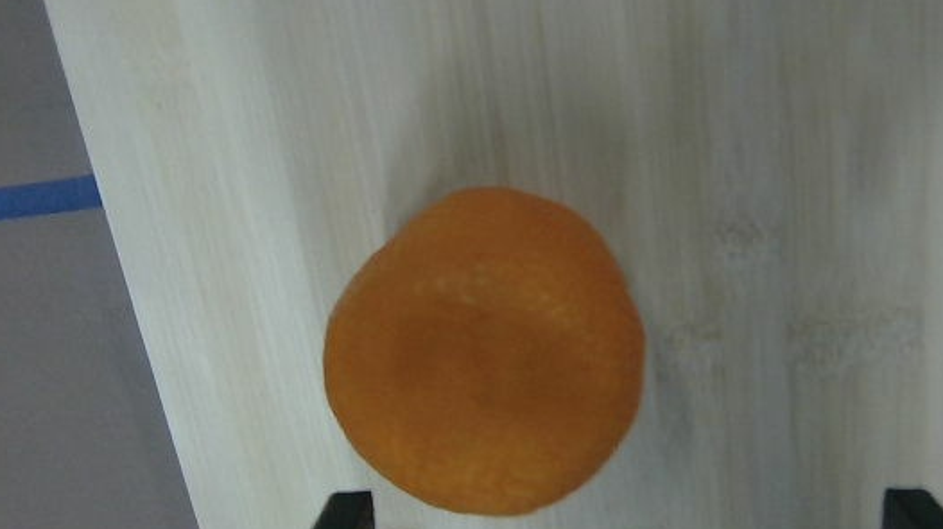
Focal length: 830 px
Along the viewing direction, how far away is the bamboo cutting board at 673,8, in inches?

About 8.3 in

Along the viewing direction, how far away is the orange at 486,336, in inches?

About 6.6 in

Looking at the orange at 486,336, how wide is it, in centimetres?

About 7.1 cm

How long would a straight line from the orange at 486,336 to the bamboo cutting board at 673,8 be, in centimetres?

About 9.8 cm

